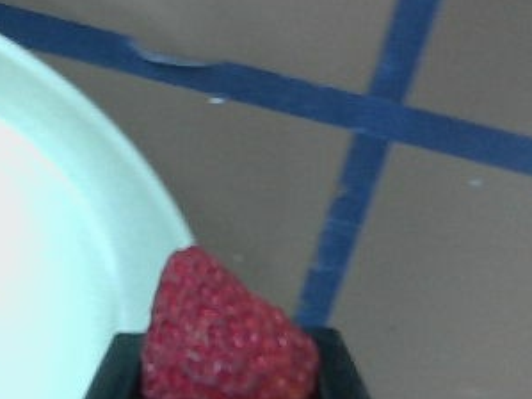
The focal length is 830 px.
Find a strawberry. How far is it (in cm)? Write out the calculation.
Position in the image: (228, 371)
Edge pixels: (143, 367), (313, 384)
Size in pixels = sqrt((313 - 143)**2 + (384 - 367)**2) = 171 px
Physical size ~ 2.6 cm
Depth = focal length * physical size / size in pixels = 830 * 2.6 / 171 = 12.6 cm
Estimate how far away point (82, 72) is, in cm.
21.0
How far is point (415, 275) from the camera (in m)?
0.222
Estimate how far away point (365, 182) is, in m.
0.213
